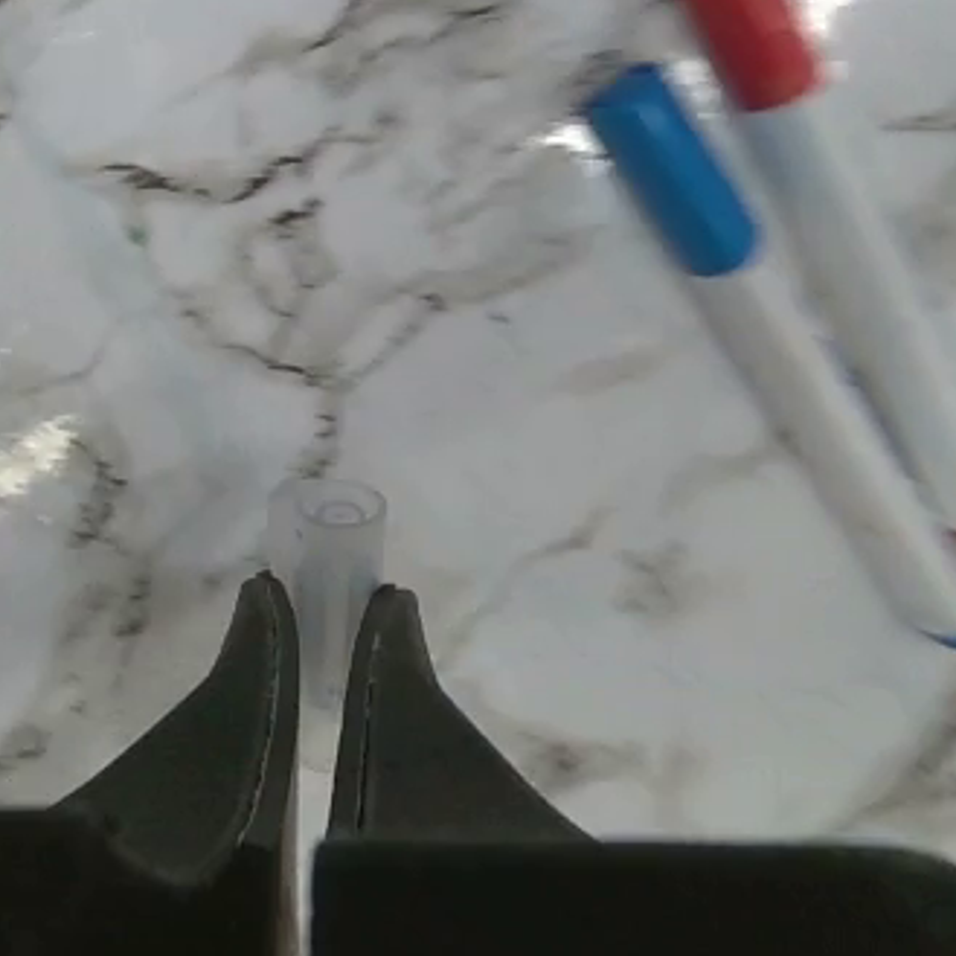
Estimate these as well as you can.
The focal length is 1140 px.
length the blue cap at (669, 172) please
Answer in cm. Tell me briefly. Physically, the blue cap at (669, 172) is about 3.1 centimeters in length.
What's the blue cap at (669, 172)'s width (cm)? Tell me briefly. From the image, the width of the blue cap at (669, 172) is estimated at 1.2 centimeters.
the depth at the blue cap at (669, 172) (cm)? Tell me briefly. The estimated depth of the blue cap at (669, 172) from the camera is 15.7 centimeters.
